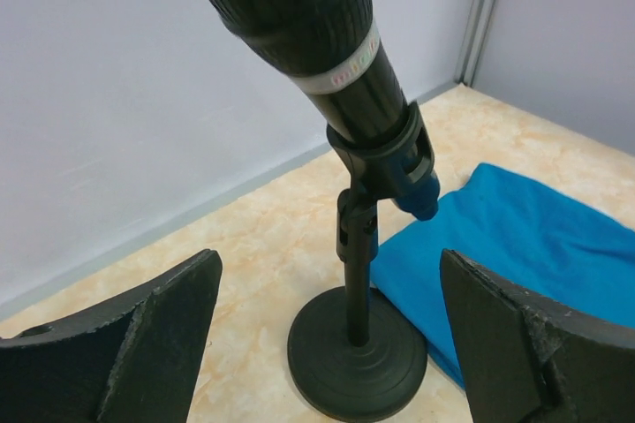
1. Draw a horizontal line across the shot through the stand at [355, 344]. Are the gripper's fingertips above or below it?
above
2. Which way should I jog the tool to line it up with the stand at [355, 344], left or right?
right
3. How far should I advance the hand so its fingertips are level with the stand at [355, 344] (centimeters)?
3.0 cm
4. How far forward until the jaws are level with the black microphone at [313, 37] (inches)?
1.0 in
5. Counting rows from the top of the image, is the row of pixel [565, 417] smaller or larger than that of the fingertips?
larger
